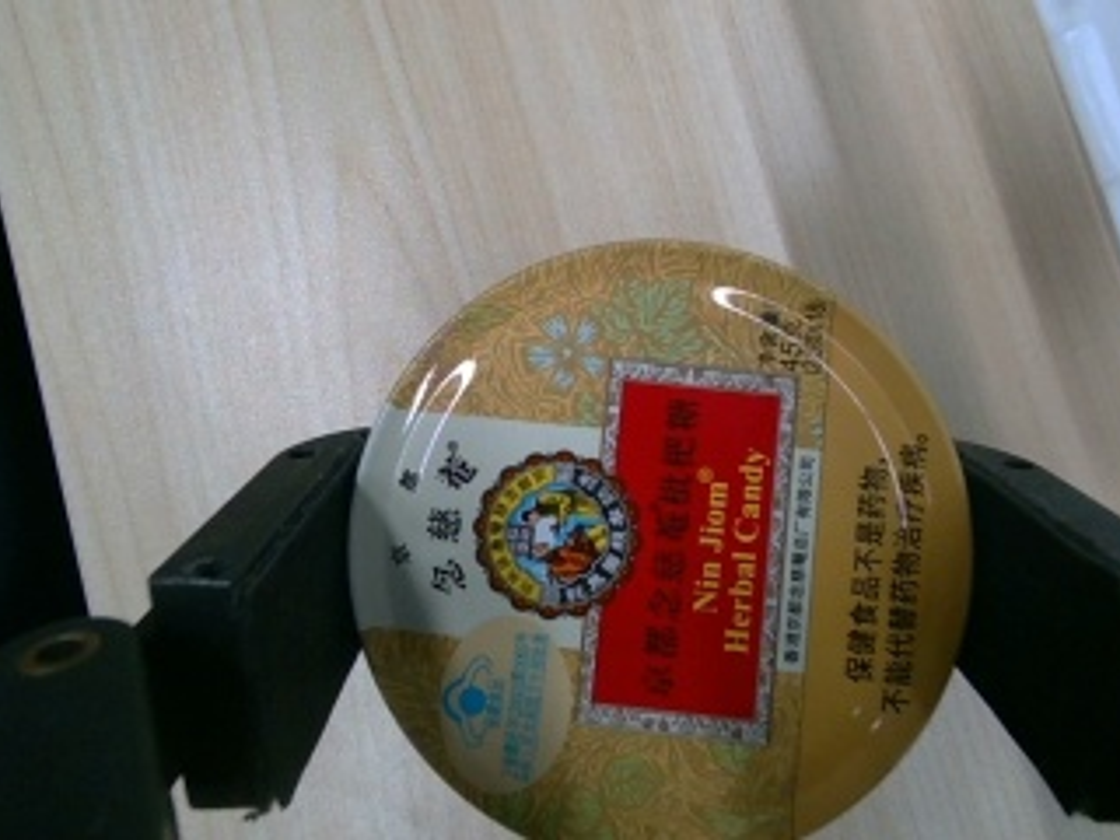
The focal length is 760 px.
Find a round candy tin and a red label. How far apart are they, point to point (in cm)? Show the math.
Round candy tin: pixel (659, 544), depth ≈ 8.0 cm
Red label: pixel (680, 656), depth ≈ 8.0 cm
Gap across the image ≈ 1.2 cm
Depth gap = 8.0 − 8.0 = 0.0 cm
Total distance = √(gap across the image² + depth gap²) = √(1.2² + 0.0²) = 1.2 cm
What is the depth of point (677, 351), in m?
0.080
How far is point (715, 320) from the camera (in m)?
0.080
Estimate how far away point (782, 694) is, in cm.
7.9
